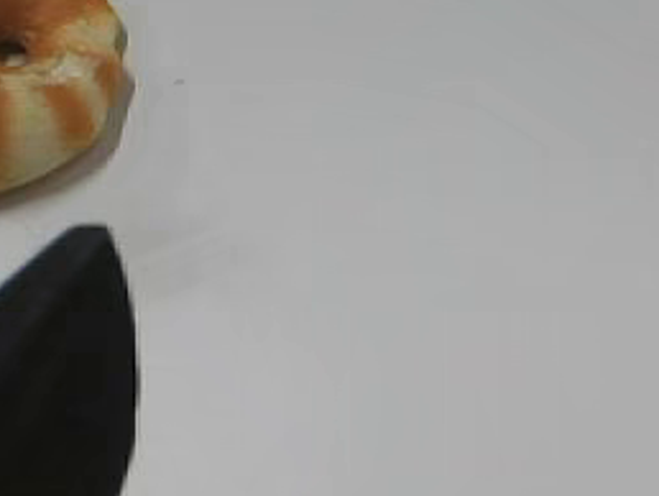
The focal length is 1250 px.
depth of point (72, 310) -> about 10.7 centimeters
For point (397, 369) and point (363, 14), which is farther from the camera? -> point (363, 14)
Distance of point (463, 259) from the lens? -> about 37.0 centimeters
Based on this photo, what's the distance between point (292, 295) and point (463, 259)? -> about 5.1 centimeters
